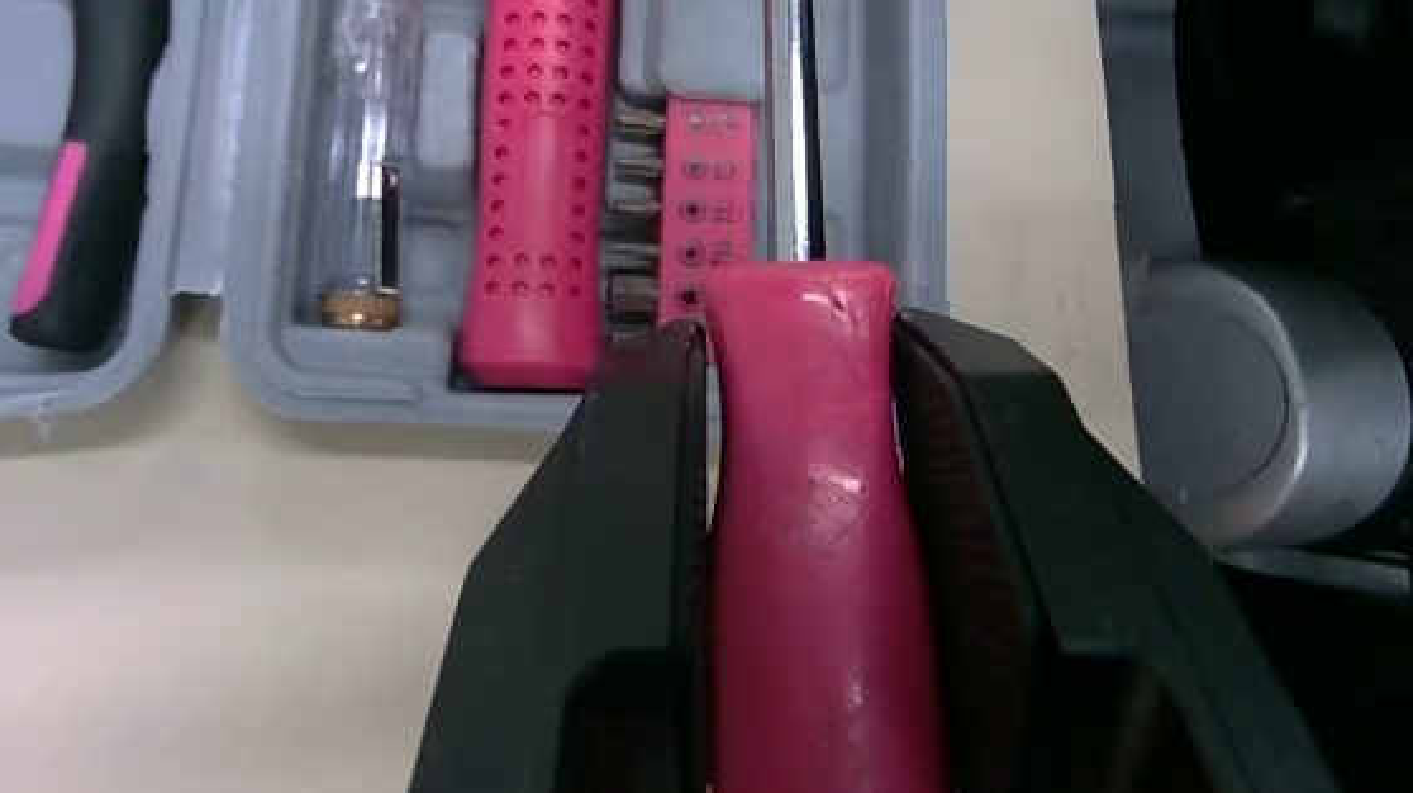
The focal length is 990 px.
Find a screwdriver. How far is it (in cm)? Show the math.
Location: (533, 325)
Edges: (488, 18), (612, 23)
Size in the image = √((612 − 488)² + (23 − 18)²) = 124 px
True size ≈ 2.2 cm
Depth = focal length × true size ÷ size in the image = 990 × 2.2 ÷ 124 = 17.6 cm
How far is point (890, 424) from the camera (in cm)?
8.6
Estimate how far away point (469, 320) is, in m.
0.165
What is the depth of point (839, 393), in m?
0.085
